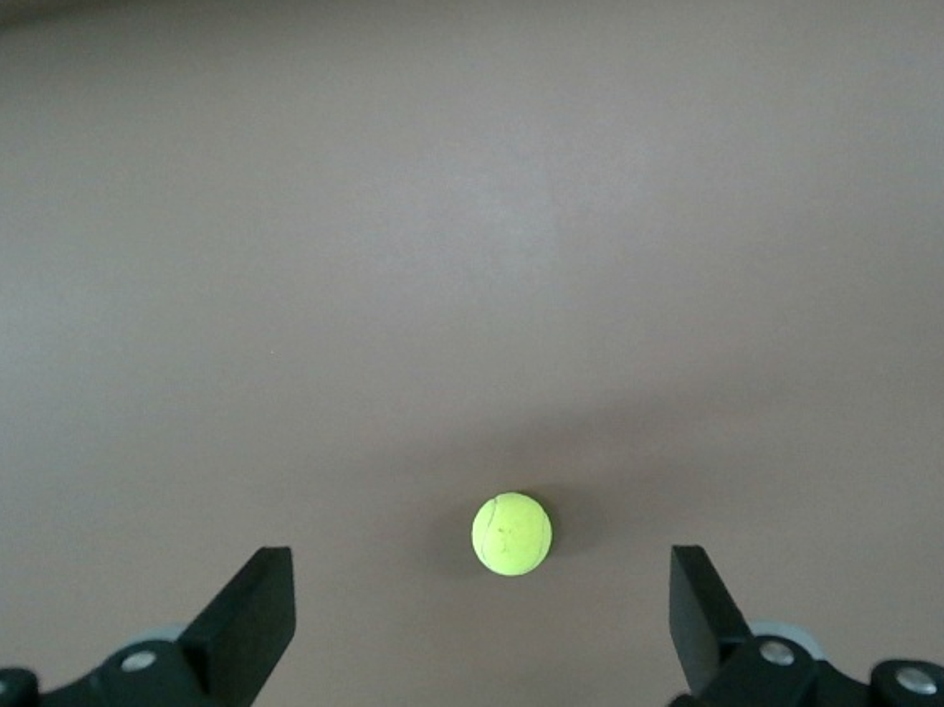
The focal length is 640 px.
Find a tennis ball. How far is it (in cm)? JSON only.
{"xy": [510, 529], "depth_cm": 50.5}
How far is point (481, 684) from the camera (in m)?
0.57
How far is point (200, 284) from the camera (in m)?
0.56
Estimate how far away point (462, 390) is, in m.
0.56
